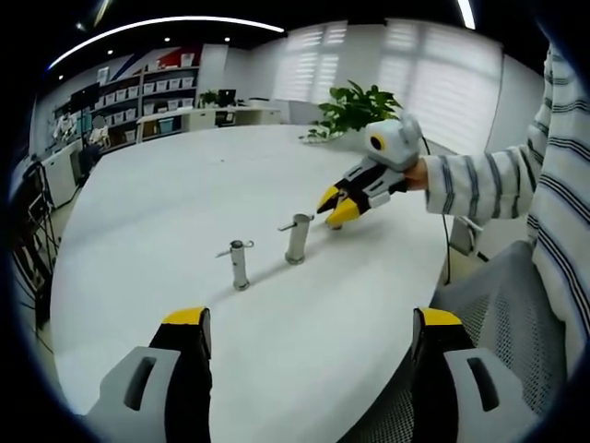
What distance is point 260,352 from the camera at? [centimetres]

~15.1 centimetres

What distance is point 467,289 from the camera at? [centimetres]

~19.1 centimetres

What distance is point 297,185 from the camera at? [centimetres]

~44.0 centimetres

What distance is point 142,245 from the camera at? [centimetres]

~21.0 centimetres

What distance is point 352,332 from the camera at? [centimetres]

~18.3 centimetres

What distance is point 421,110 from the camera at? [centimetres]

~179.2 centimetres

